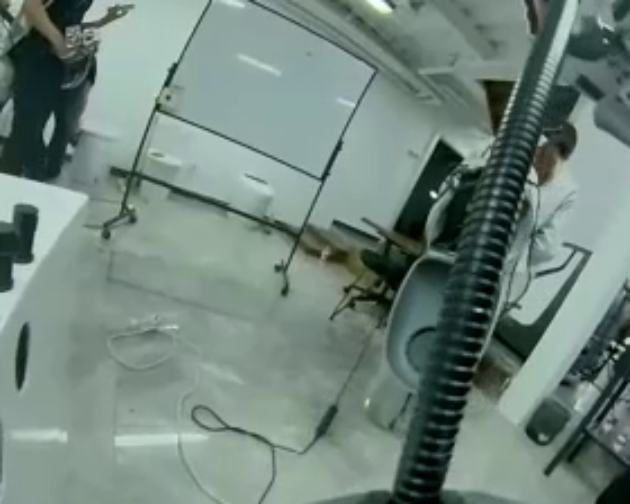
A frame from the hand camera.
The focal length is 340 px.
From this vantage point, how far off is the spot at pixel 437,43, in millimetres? Approximately 3457mm.
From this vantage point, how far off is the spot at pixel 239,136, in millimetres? Approximately 2300mm.
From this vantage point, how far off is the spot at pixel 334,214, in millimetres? Approximately 4835mm.
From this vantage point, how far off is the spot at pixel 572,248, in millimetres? Approximately 2113mm.
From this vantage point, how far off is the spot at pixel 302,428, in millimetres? Approximately 1152mm.
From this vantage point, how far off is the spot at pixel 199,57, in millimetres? Approximately 2118mm.
